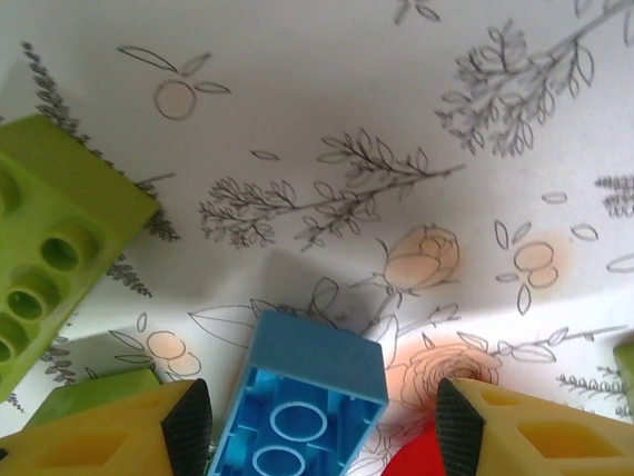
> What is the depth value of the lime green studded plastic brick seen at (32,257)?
8.5 centimeters.
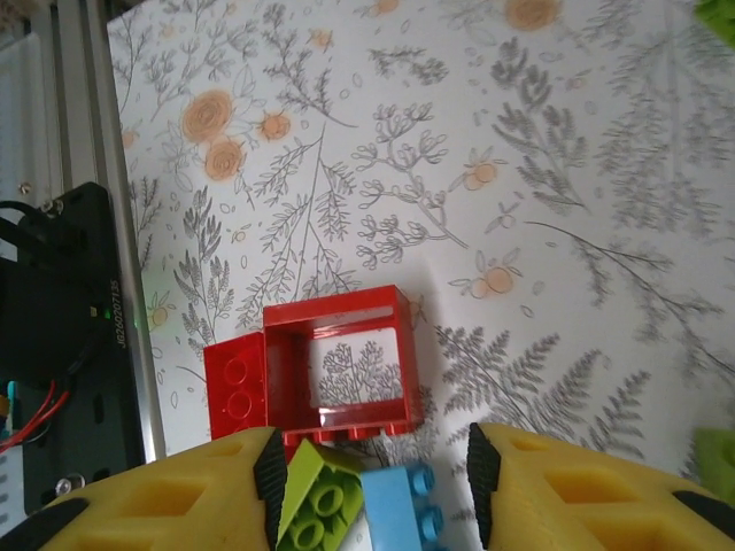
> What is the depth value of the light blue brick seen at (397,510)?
16.8 centimeters.
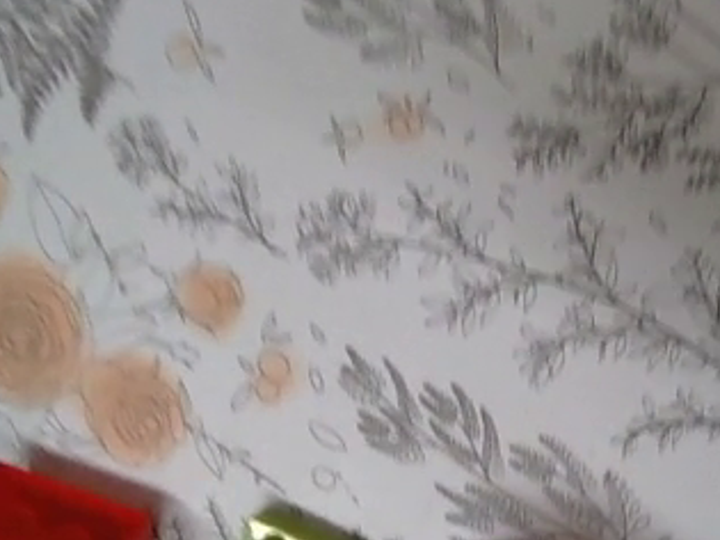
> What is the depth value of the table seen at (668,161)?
21.3 centimeters.
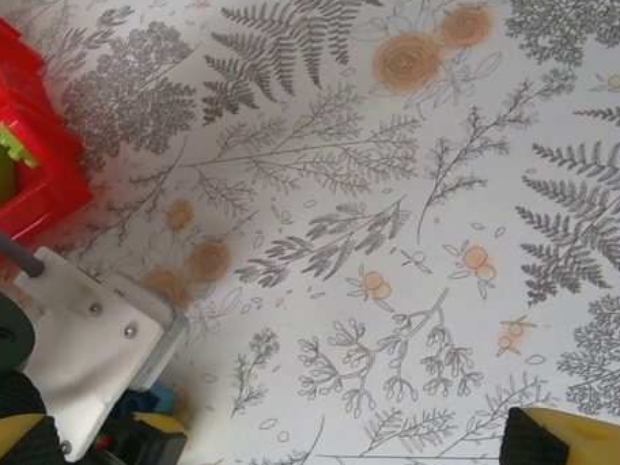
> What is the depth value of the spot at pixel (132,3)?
39.8 centimeters.
